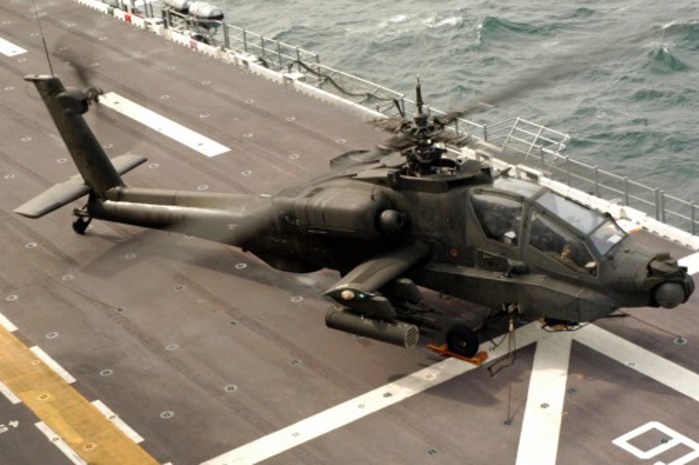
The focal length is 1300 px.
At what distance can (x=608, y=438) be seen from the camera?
27335 mm

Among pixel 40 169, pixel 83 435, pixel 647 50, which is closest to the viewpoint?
pixel 83 435

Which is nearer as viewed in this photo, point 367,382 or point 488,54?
point 367,382

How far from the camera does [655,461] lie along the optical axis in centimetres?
2652

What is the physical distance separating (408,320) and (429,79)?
37.1m

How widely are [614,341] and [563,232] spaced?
3.50 meters

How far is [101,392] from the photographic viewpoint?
2987 centimetres

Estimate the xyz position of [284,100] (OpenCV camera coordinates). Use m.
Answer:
(-2.30, -4.69, 45.96)

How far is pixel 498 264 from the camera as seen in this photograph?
29.6 m

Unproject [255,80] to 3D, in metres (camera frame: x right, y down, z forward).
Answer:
(-3.46, -5.60, 47.90)

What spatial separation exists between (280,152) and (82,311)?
10.5m

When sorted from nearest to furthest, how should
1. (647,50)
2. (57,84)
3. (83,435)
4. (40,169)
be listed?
(83,435) < (57,84) < (40,169) < (647,50)

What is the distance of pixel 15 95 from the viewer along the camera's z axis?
47.8 meters

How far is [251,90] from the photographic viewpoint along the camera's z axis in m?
46.9

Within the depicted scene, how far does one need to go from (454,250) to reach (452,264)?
366 mm

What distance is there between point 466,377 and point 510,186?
4.49 metres

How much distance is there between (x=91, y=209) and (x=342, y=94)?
16.0 m

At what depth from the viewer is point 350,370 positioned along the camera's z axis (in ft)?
99.5

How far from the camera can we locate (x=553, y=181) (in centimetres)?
3855

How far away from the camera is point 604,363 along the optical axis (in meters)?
30.0

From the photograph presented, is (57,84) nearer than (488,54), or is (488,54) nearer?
(57,84)

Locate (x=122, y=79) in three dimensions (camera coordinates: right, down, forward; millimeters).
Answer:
(-8506, -5722, 48450)

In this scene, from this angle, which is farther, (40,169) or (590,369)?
(40,169)
